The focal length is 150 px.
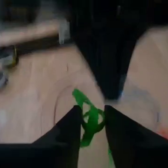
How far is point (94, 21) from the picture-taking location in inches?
4.60

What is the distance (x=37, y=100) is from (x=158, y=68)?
1.235ft

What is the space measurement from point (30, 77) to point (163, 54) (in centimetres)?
44.7

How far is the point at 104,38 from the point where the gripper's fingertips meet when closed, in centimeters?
6.3

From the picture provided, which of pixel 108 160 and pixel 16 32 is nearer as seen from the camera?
pixel 108 160

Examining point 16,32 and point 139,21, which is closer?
point 139,21

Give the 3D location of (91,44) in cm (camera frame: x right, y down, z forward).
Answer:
(0.7, -3.8, 14.5)

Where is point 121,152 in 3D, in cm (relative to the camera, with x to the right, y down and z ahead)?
(1.8, 3.4, 7.5)

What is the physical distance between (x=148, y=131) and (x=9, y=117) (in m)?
0.450

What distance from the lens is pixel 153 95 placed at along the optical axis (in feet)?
1.324

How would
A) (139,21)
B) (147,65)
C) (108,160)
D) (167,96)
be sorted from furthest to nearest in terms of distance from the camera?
(147,65) → (167,96) → (108,160) → (139,21)

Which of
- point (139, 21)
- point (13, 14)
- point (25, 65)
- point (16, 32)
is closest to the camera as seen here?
point (13, 14)

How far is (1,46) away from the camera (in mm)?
612

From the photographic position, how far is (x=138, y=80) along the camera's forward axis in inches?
17.24

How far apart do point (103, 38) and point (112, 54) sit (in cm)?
1.7

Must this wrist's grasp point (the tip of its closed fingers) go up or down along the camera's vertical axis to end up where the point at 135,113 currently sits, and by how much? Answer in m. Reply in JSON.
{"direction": "down", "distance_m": 0.054}

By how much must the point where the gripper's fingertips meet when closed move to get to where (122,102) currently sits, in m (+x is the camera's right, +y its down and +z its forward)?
(0.094, 0.028, 0.298)

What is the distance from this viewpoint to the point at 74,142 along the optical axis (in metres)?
0.070

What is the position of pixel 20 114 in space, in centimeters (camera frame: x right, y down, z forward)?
(-18.7, 8.9, 43.6)

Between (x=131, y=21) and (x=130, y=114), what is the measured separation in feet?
0.967

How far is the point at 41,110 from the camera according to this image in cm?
43.2

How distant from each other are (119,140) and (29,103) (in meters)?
0.421

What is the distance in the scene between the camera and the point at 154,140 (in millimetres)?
61

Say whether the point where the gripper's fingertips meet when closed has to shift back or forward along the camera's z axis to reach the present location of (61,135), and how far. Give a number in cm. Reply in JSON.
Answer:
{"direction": "back", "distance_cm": 4.7}

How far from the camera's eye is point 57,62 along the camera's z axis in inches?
21.19

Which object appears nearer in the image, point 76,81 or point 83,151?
point 83,151

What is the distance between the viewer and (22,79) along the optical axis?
0.518 m
